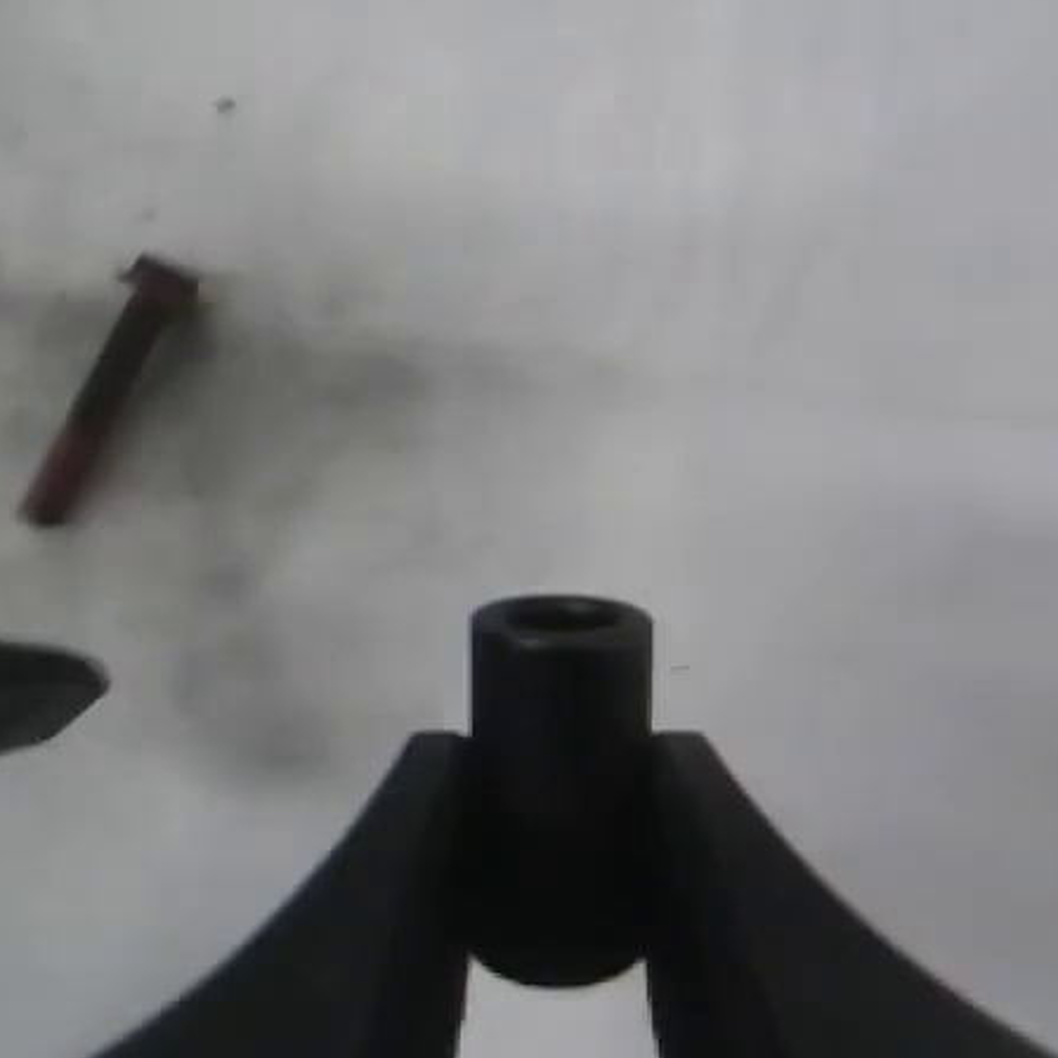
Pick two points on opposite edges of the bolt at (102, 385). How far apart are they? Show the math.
True size: about 7.3 cm
Edge pixels: (24, 519), (173, 267)
Size in the image = sqrt((173 - 24)^2 + (519 - 267)^2) = 293 px
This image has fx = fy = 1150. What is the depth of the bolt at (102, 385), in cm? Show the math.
Depth = focal length * true size / size in the image = 1150 * 7.3 / 293 = 28.7 cm
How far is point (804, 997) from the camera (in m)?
0.072
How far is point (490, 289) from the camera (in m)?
0.296
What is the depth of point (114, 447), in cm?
29.4
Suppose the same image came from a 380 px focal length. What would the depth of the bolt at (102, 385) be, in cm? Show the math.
Depth = focal length * true size / size in the image = 380 * 7.3 / 293 = 9.5 cm
